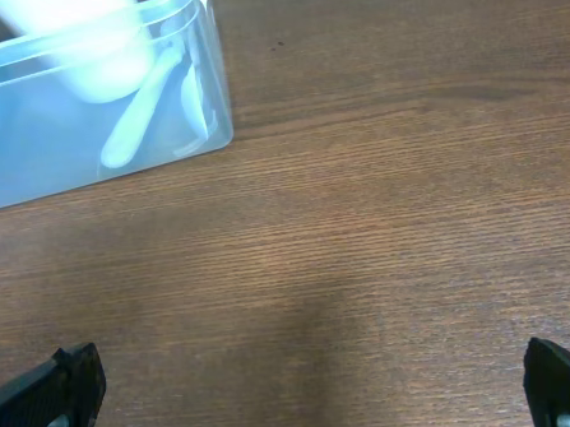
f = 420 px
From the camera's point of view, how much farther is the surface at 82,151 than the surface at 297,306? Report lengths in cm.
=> 3.0
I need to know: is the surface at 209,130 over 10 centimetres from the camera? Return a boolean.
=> True
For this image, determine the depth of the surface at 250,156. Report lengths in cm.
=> 24.5
